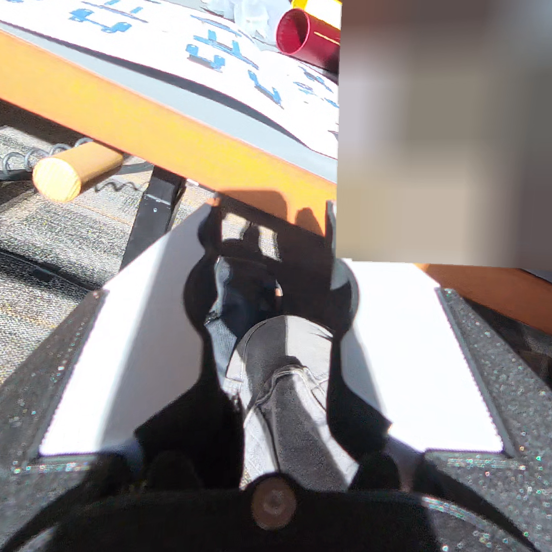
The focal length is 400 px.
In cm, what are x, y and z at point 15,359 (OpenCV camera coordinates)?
(-54.4, 17.0, 86.5)

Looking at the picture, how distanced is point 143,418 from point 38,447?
1.6 cm

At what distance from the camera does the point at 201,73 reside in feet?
0.683

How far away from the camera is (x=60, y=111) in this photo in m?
0.187

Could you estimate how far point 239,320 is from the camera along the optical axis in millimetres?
699

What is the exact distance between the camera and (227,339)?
69.5 cm

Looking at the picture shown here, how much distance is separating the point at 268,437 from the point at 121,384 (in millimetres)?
493

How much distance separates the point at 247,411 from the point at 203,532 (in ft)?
1.827

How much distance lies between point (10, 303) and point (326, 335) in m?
0.776

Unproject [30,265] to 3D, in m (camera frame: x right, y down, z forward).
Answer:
(-0.640, -0.030, 1.057)

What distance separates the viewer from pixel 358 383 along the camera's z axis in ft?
0.241

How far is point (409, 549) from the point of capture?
5.0 cm

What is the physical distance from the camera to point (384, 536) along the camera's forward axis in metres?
0.051

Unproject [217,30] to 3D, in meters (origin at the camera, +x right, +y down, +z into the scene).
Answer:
(-0.052, -0.219, 0.342)

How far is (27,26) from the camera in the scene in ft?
0.574

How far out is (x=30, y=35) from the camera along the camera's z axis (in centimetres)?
17.4
